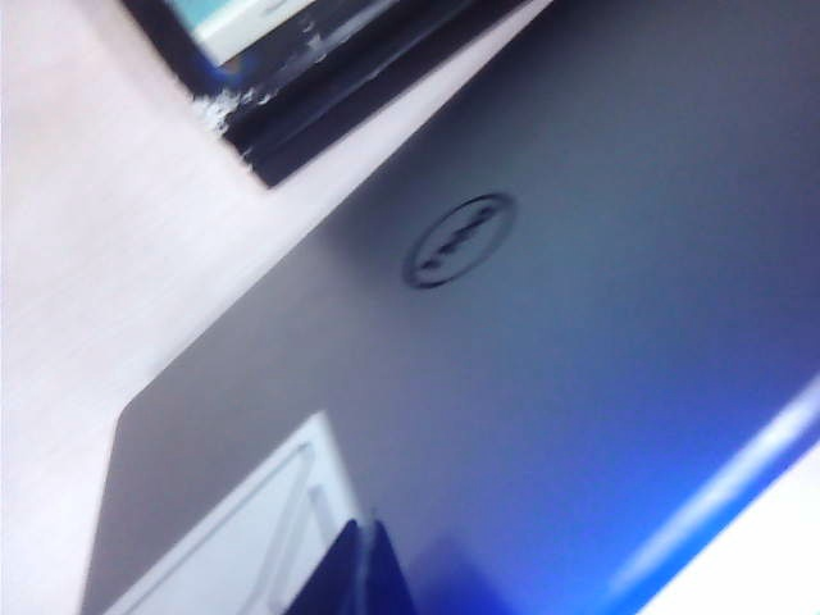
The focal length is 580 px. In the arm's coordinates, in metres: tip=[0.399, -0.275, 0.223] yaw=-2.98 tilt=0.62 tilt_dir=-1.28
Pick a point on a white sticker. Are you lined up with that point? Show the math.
White sticker: pixel (244, 543)
Where the gripper would land if it went straight down: (435, 430)
Gap right in the image ≈ -0.039 m
Gap up in the image ≈ -0.016 m
Image right, in the arm's axes = (cos(yaw), sin(yaw)) = (cos(-2.98), sin(-2.98)) = (-0.987, -0.161)
Image up, in the arm's axes = (-sin(yaw), cos(yaw)) = (0.161, -0.987)
Move = gap right × image right + gap up × image up = -0.039 × (-0.987, -0.161) + (-0.016) × (0.161, -0.987) = (0.036, 0.022) m
Target = tip + move = (0.399, -0.275) + (0.036, 0.022) = (0.435, -0.253) m
Length of the move = √(0.036² + 0.022²) = 0.042 m
Lined up (within 0.02 m)? 0.042 ≥ 0.02, so no
